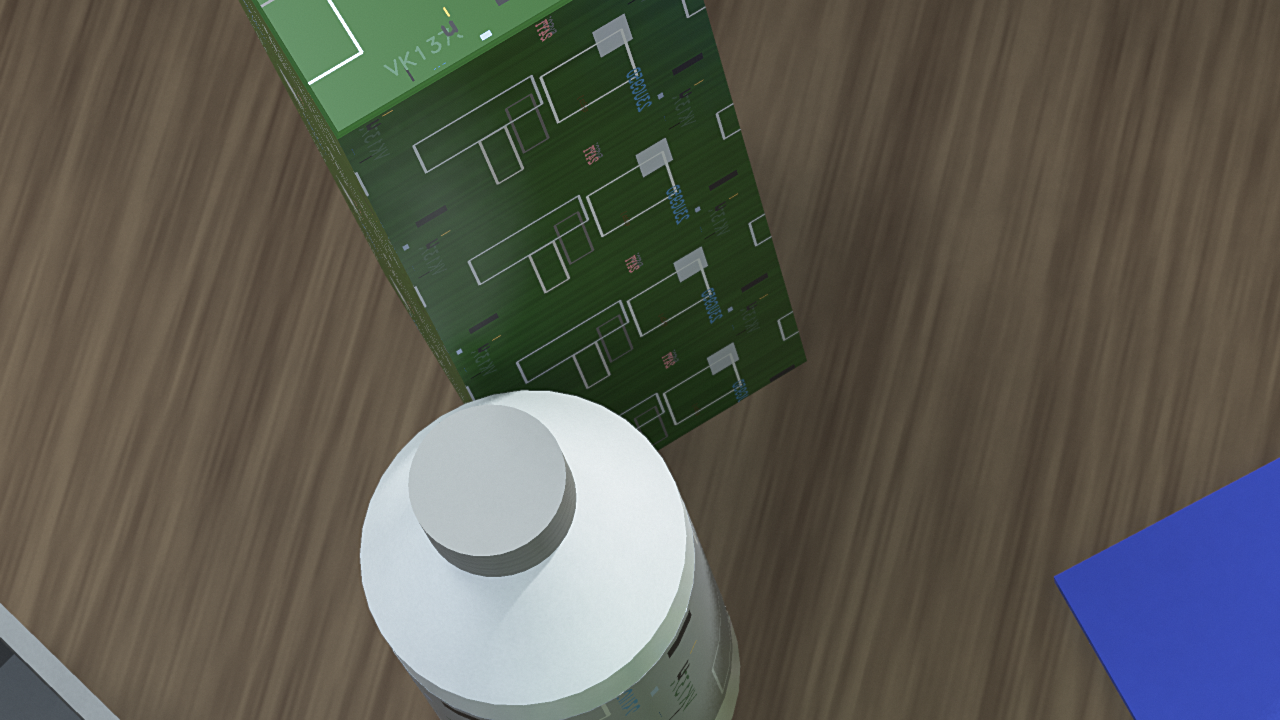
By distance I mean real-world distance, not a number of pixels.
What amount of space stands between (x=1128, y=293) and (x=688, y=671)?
14.5 cm

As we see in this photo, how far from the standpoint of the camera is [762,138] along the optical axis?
0.919 metres

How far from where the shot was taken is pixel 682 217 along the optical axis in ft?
2.622

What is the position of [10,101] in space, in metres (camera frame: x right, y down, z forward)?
(-0.148, -0.061, 0.949)

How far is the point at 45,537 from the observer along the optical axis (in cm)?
90.9

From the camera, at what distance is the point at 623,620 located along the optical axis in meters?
0.781

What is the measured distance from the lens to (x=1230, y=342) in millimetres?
887

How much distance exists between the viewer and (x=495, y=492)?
75.7 cm

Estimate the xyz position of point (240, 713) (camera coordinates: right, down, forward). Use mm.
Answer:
(-88, 78, 888)

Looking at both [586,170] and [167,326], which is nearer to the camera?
[586,170]

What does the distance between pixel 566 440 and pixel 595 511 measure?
1.7 centimetres

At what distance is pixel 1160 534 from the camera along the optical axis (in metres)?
0.869

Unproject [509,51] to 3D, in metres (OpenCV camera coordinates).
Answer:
(-0.023, -0.054, 0.703)

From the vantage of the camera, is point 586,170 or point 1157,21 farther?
point 1157,21

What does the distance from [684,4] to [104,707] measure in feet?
0.571

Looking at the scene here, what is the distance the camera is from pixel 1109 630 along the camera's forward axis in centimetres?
86.3

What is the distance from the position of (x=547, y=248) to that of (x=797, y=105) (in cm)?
15.7

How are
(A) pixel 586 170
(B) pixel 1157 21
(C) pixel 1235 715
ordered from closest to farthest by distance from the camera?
(A) pixel 586 170 → (C) pixel 1235 715 → (B) pixel 1157 21

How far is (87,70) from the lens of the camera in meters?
0.949

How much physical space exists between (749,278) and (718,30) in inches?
4.17

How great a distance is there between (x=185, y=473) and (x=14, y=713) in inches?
2.59

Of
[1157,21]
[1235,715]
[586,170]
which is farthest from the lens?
[1157,21]
